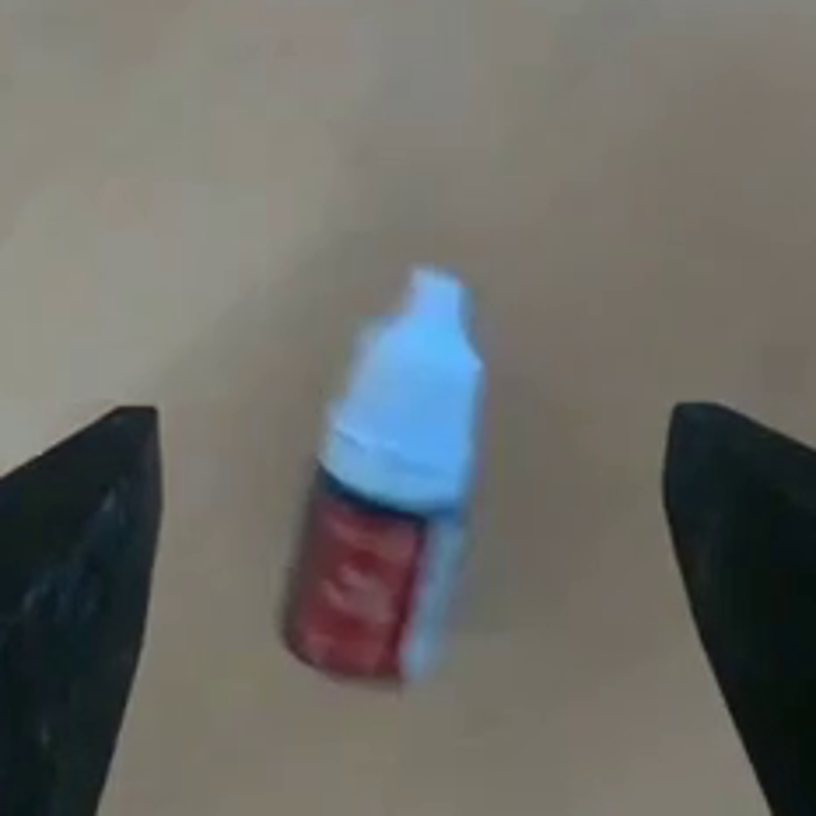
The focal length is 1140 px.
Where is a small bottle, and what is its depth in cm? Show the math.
Position in the image: (386, 513)
Opposite edges: (351, 679), (443, 276)
Span in pixels = sqrt((443 - 351)^2 + (679 - 276)^2) = 413 px
Real span ≈ 5.4 cm
Distance from the camera = focal length * real span / span in pixels = 1140 * 5.4 / 413 = 14.9 cm
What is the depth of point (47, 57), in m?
0.166
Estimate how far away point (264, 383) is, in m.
0.160
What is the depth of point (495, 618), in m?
0.153
